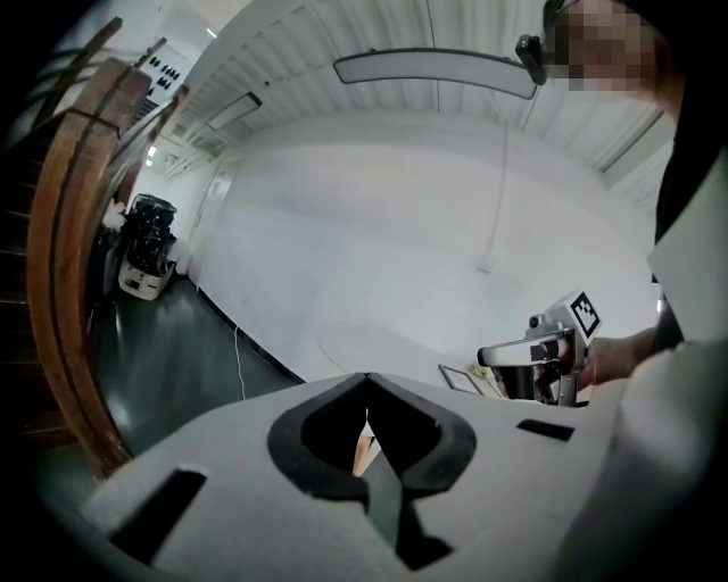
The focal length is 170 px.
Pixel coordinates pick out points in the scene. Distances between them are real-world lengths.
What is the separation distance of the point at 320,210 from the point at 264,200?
2.584 feet

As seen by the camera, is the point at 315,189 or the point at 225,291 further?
the point at 225,291

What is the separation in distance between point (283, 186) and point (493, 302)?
197.3 cm

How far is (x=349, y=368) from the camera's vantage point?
474mm

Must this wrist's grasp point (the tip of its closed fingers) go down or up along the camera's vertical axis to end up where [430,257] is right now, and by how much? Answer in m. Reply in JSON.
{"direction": "up", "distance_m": 0.252}

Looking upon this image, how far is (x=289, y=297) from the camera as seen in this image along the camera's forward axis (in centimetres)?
131.5

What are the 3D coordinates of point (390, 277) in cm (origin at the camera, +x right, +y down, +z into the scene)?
(16.8, -7.6, 106.8)

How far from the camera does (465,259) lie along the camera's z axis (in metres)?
0.93

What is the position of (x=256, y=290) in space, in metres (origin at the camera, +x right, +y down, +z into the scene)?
(-1.005, 0.004, 1.452)

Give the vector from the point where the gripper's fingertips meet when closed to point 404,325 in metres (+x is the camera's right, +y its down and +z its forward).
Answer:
(0.239, 0.166, 0.912)

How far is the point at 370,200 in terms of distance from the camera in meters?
1.15

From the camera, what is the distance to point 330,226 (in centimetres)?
123.4

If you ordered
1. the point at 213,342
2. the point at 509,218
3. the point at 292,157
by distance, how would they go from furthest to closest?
the point at 292,157 → the point at 213,342 → the point at 509,218

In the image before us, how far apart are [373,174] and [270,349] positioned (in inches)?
66.12

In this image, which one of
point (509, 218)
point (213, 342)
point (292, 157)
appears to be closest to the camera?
point (509, 218)

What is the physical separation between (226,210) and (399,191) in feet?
7.20

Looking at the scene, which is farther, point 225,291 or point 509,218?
point 225,291

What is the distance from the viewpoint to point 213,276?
1.76 meters

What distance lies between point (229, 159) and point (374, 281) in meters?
3.30

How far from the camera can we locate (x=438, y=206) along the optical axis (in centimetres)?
99.4

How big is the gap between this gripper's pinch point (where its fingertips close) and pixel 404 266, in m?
0.99

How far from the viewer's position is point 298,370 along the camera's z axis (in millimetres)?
1251

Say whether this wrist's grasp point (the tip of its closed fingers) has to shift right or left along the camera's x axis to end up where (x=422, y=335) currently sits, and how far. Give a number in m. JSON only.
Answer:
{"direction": "right", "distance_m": 0.344}

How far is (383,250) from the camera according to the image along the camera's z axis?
1093mm

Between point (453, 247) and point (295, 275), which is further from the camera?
point (295, 275)

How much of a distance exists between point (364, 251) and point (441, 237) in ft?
1.66

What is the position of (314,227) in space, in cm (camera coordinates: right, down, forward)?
(-39.0, -49.1, 128.0)
